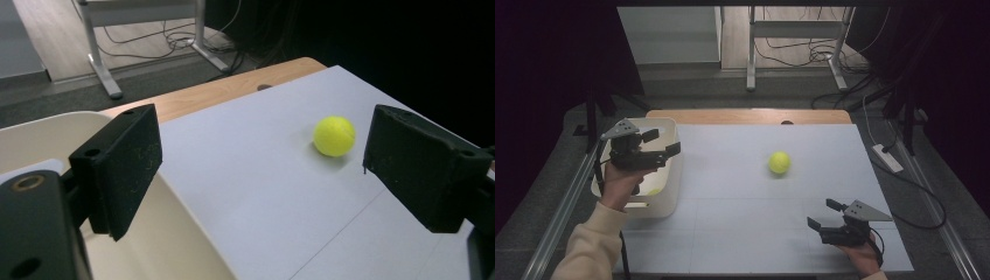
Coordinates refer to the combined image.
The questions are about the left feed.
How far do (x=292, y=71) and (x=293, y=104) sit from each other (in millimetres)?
187

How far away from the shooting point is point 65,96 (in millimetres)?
1433

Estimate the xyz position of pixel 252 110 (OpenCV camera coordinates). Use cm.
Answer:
(1.1, -5.7, 48.9)

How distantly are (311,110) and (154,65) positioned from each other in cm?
160.3

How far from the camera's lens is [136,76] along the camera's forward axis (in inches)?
66.70

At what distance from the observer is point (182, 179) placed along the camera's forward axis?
345 millimetres

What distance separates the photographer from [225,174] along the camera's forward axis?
0.36m

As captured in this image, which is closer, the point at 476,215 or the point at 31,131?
the point at 476,215

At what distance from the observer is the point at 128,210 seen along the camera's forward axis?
0.252 feet

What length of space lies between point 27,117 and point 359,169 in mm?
1569

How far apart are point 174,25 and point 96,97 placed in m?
1.29

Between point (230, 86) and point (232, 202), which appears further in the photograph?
point (230, 86)

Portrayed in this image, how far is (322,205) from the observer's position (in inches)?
13.96

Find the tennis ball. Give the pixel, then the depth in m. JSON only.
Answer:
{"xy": [334, 136], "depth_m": 0.391}

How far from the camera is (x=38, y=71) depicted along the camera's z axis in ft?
4.72

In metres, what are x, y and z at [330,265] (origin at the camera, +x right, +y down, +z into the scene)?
(0.098, 0.146, 0.294)

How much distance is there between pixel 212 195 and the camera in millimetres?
335

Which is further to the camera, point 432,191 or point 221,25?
point 221,25
